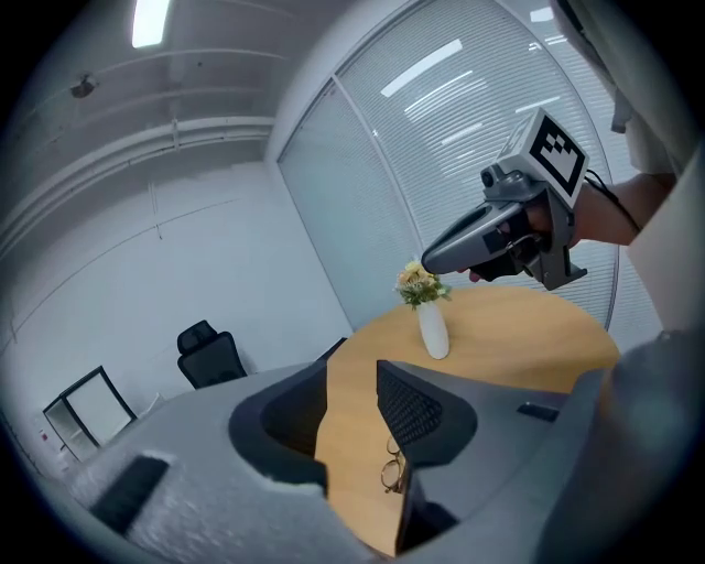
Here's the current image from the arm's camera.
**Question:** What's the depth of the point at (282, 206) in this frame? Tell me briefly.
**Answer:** About 176.8 cm.

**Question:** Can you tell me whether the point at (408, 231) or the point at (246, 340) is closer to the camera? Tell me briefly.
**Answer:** The point at (408, 231), by the look of it.

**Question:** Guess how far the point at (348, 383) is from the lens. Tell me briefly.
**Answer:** Roughly 51.7 cm from the viewpoint.

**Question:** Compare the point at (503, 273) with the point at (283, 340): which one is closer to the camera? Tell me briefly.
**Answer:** The point at (503, 273), I think.

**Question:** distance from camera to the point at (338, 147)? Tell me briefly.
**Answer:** Looks like 101.5 cm.

